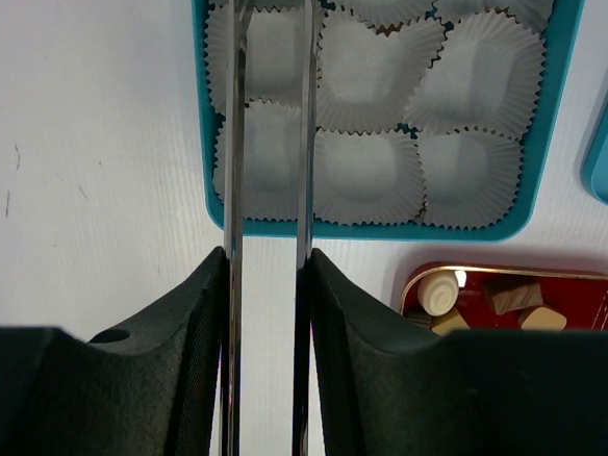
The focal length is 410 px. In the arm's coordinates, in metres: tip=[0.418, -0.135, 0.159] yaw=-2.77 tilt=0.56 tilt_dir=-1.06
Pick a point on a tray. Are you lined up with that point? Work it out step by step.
Tray: pixel (562, 26)
Spot straight below the gripper: (286, 171)
Gap right in the image: about 0.138 m
Gap up in the image: about 0.086 m
Image right, in the arm's axes = (cos(yaw), sin(yaw)) = (cos(-2.77), sin(-2.77)) = (-0.932, -0.363)
Image up, in the arm's axes = (-sin(yaw), cos(yaw)) = (0.363, -0.932)
Move = gap right * image right + gap up * image up = 0.138 * (-0.932, -0.363) + 0.086 * (0.363, -0.932) = (-0.097, -0.130) m
Goal = tip + move = (0.418, -0.135) + (-0.097, -0.130) = (0.321, -0.265) m
Distance to move = sqrt((-0.097)^2 + (-0.130)^2) = 0.162 m
Lined up (within 0.02 m)? 0.162 >= 0.02, so no
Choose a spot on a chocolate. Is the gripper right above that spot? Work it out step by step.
Chocolate: pixel (507, 292)
Spot straight below the gripper: (286, 171)
Gap right in the image: about 0.157 m
Gap up in the image: about -0.082 m
Image right, in the arm's axes = (cos(yaw), sin(yaw)) = (cos(-2.77), sin(-2.77)) = (-0.932, -0.363)
Image up, in the arm's axes = (-sin(yaw), cos(yaw)) = (0.363, -0.932)
Move = gap right * image right + gap up * image up = 0.157 * (-0.932, -0.363) + (-0.082) * (0.363, -0.932) = (-0.176, 0.019) m
Goal = tip + move = (0.418, -0.135) + (-0.176, 0.019) = (0.242, -0.116) m
Distance to move = sqrt((-0.176)^2 + 0.019^2) = 0.177 m
Lined up (within 0.02 m)? 0.177 >= 0.02, so no
